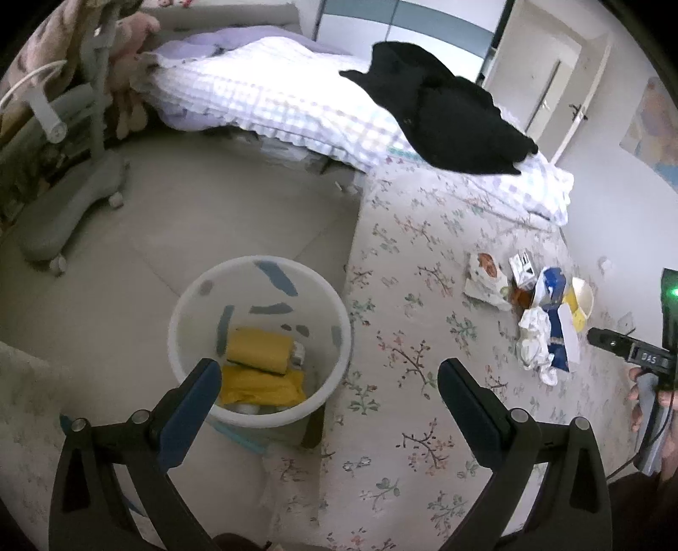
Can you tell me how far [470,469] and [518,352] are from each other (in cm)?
16.3

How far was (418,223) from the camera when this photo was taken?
0.364 m

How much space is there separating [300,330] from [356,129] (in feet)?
1.494

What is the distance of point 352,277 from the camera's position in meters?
0.308

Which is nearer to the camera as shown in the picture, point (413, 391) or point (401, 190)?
point (413, 391)

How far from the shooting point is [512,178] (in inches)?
15.28

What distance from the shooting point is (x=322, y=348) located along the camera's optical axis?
1.081 ft

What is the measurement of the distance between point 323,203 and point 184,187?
0.495 metres

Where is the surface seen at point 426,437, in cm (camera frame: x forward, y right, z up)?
(19.2, 8.4, -13.5)

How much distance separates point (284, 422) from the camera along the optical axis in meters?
0.193

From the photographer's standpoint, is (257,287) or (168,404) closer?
(168,404)

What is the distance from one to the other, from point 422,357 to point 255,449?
26.8 cm

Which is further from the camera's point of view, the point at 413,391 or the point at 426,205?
the point at 426,205

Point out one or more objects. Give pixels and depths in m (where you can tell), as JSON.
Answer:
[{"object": "floral sheet", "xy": [424, 297], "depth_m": 0.284}, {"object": "checked quilt", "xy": [262, 101], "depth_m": 0.564}, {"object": "black garment", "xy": [449, 118], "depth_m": 0.410}, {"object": "pale tiled floor", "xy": [170, 220], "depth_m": 0.667}, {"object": "white door", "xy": [546, 84]}]

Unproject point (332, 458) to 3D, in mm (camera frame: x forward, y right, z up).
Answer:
(183, 1, -144)

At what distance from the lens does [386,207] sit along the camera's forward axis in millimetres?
375

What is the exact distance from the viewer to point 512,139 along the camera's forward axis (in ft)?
1.186

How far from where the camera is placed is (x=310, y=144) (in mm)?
601
